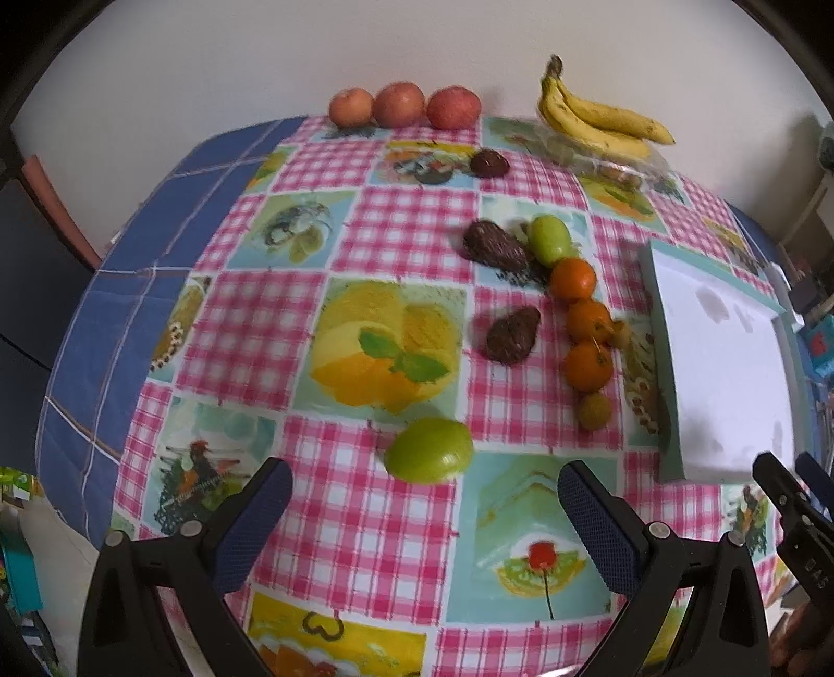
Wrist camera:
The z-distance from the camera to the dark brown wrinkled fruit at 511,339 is 19.6 centimetres.
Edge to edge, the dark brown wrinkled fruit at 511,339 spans 3.1 centimetres.
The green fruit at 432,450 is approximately 4.8 centimetres in width.
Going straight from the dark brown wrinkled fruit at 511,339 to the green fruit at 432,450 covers 8.5 centimetres.
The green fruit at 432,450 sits 16.6 centimetres from the camera.
